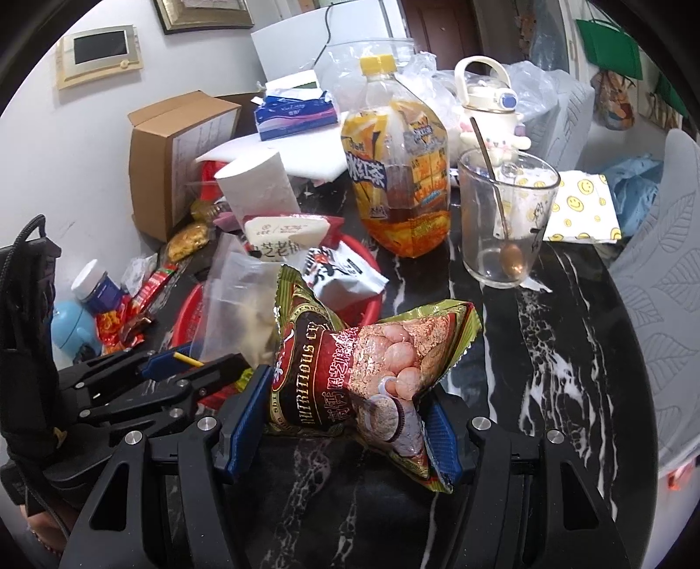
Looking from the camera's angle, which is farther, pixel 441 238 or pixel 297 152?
pixel 297 152

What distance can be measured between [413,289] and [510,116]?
28.6cm

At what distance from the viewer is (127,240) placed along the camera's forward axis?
416 mm

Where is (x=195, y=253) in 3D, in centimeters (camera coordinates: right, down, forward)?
(-25.5, -7.8, 40.8)

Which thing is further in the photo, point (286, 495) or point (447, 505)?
point (286, 495)

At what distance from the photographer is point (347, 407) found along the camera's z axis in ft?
0.30

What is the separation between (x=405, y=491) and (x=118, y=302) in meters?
0.50

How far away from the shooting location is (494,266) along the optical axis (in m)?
0.21

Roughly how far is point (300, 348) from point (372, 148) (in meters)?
0.17

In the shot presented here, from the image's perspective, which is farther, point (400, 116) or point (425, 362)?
point (400, 116)

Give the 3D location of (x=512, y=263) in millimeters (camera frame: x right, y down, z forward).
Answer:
(141, -30, 194)

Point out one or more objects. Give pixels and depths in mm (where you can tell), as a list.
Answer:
- tea bottle (393, 184): 207 mm
- glass (502, 223)
- basket (371, 310): 168 mm

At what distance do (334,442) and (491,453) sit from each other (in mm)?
138

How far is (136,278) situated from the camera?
14.24 inches

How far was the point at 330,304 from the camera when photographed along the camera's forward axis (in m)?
0.17

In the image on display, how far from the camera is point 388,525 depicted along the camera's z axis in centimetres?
12.5

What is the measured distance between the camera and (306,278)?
17.4cm

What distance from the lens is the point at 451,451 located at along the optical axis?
0.215 ft
